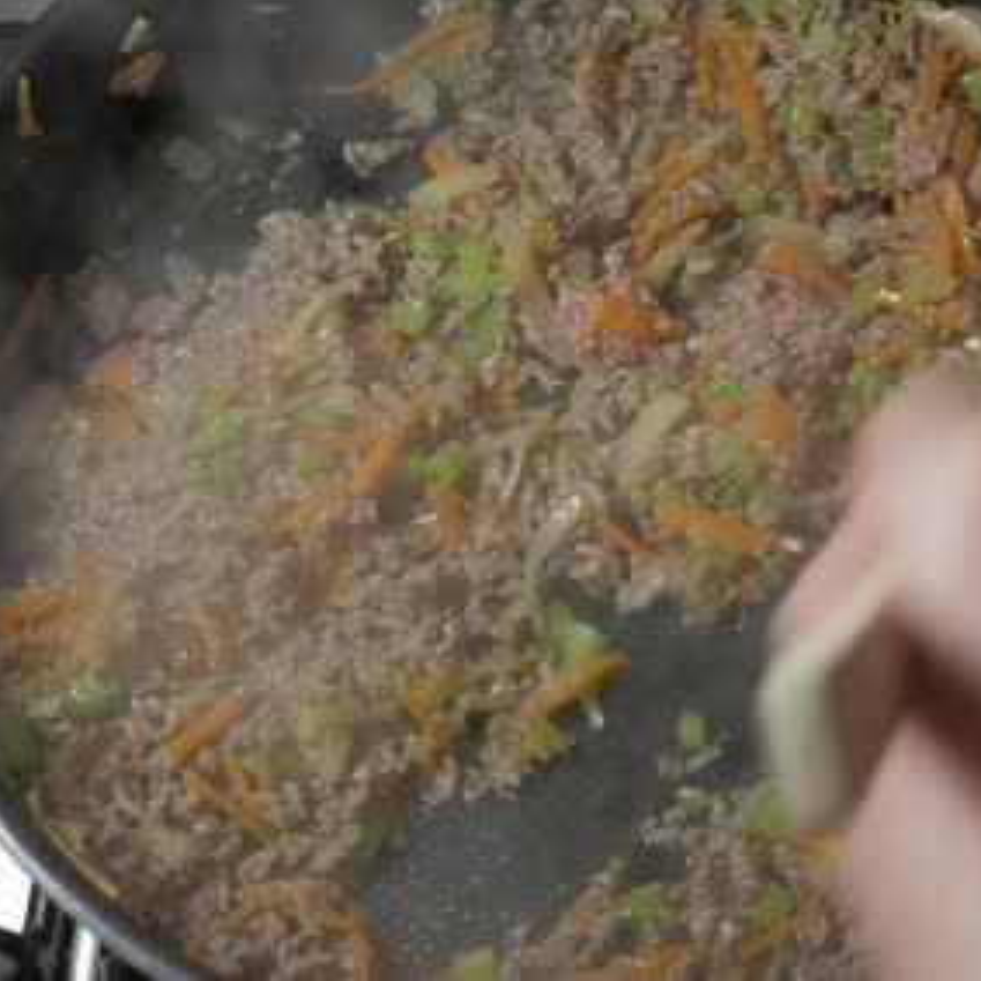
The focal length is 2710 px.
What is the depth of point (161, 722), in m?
0.656
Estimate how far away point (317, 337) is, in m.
0.692
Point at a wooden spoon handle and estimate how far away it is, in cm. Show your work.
Pixel: (837, 701)
Endpoints: (795, 823), (882, 559)
Size in the image = √((882 - 795)² + (823 - 559)²) = 278 px
Physical size ≈ 4.2 cm
Distance = focal length × physical size / size in the image = 2710 × 4.2 / 278 = 40.9 cm
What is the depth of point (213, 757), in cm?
65.2
